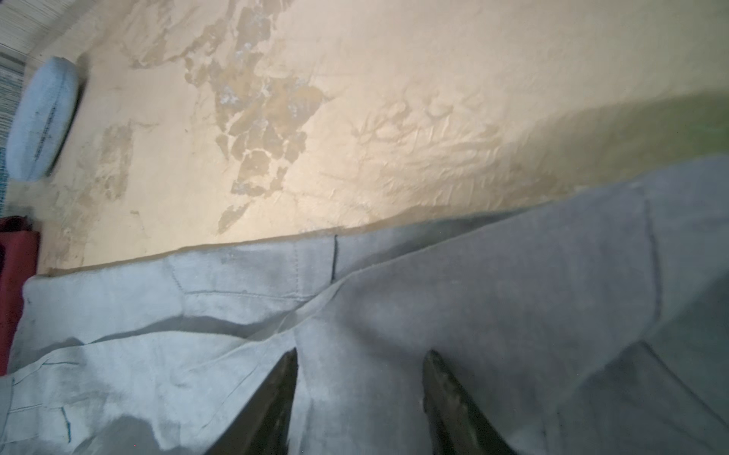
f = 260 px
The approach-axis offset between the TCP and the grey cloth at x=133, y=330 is 0.089 m.
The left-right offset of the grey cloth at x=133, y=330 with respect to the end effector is 0.182 m to the left.
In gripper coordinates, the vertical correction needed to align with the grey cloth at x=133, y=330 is 0.077 m down.
